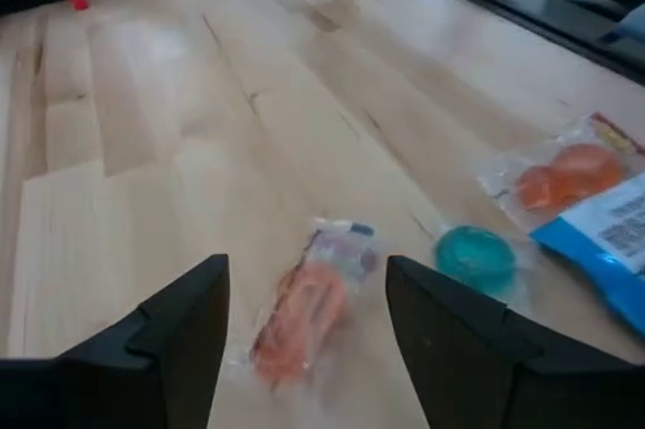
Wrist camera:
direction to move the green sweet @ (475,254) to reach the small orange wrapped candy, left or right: left
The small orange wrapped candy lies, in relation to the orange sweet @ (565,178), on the left side of it in the image.
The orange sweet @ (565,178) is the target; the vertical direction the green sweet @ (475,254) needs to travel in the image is up.
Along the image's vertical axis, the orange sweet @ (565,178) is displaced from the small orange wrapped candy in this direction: up.
